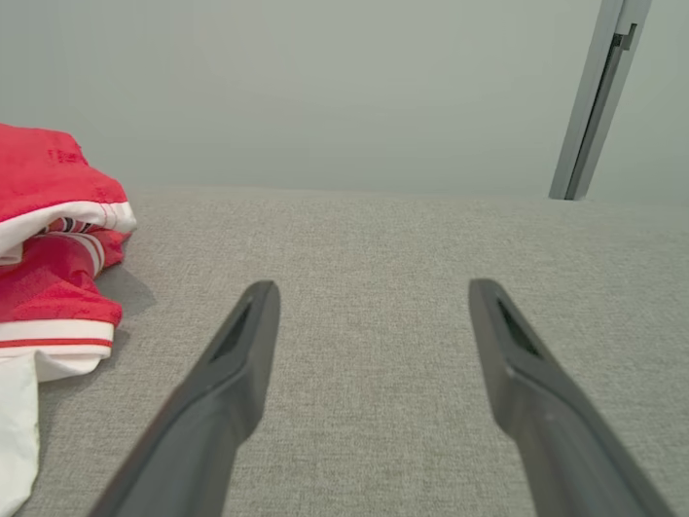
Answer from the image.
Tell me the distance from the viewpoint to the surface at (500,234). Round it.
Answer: ~0.37 metres
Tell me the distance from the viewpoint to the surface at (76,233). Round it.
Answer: ~0.28 metres
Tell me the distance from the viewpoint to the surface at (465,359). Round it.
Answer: ~0.25 metres
